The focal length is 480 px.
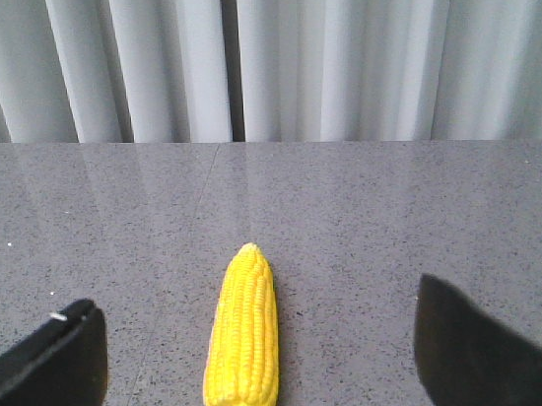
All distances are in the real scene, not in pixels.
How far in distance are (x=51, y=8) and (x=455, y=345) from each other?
702mm

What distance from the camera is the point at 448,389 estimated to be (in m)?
0.103

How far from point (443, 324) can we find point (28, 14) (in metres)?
0.742

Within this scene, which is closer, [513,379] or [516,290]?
[513,379]

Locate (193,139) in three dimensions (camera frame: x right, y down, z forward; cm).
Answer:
(-12.2, -10.0, 76.0)

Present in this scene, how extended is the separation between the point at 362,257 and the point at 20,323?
31.9 cm

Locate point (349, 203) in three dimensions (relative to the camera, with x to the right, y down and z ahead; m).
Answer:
(0.092, 0.001, 0.576)

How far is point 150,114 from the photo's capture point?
2.400 ft

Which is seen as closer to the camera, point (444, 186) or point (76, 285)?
point (76, 285)

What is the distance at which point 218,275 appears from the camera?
1.544ft

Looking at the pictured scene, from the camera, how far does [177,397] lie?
13.98 inches

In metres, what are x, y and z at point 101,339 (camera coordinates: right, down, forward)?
(-0.039, 0.031, 0.111)

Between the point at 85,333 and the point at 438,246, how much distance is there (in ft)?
1.476

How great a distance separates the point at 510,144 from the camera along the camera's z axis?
0.698m

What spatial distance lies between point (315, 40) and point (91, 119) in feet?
1.170

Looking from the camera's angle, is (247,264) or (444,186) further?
(444,186)

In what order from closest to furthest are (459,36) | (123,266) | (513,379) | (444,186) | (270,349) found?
(513,379) → (270,349) → (123,266) → (444,186) → (459,36)

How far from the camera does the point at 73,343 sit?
0.096 m

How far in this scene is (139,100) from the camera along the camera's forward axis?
28.18 inches

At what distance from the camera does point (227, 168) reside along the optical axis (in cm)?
66.4

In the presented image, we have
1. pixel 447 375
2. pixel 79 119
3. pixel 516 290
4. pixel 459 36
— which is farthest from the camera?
pixel 79 119

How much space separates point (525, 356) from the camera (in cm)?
8.4

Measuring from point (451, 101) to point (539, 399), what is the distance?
0.700 metres
